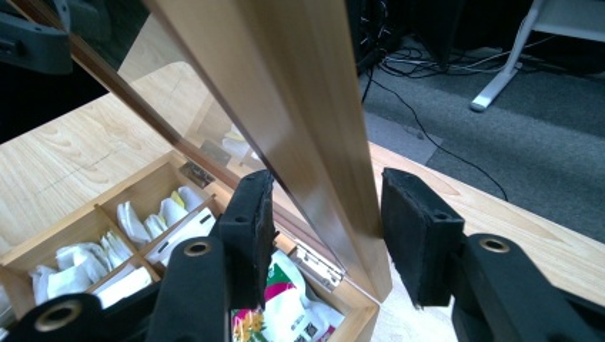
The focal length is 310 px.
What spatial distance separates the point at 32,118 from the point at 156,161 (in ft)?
3.67

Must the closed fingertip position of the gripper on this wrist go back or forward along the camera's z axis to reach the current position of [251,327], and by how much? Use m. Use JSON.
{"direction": "forward", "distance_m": 0.082}

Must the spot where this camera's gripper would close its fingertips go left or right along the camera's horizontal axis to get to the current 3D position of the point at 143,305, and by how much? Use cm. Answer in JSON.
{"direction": "left", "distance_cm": 3.9}

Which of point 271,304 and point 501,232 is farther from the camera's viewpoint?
point 501,232

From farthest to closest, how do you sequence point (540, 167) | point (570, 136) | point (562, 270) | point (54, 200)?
point (570, 136)
point (540, 167)
point (54, 200)
point (562, 270)

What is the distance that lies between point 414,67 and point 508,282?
192.9 cm

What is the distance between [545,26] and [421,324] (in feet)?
5.73

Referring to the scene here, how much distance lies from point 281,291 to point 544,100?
1792mm

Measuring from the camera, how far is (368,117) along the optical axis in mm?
1498

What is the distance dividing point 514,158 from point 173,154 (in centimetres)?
136.4

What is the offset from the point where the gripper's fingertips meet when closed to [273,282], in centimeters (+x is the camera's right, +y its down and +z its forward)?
(-2.8, 6.9, 9.6)

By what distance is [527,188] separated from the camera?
113.6 cm

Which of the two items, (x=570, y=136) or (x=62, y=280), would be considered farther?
(x=570, y=136)

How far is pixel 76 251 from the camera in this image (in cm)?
23.4

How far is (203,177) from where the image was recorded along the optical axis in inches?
10.59

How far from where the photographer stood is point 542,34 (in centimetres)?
157.6

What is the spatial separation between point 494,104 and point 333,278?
1.63 meters

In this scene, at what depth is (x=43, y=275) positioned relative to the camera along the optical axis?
22.9 cm

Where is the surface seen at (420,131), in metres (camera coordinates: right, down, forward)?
(0.534, -0.177, 1.399)

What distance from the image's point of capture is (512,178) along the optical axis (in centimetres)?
117.2

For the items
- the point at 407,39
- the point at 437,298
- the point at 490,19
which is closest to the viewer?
the point at 437,298

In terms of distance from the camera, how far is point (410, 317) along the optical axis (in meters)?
0.25

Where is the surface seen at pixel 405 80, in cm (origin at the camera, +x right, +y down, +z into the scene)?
(56.8, -49.4, 169.1)

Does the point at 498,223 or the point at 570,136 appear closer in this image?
the point at 498,223

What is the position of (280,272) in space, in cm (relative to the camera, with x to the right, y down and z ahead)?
(-1.5, 6.9, 20.9)

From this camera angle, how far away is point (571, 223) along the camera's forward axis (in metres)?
1.03

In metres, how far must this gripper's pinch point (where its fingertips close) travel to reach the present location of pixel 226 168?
0.16
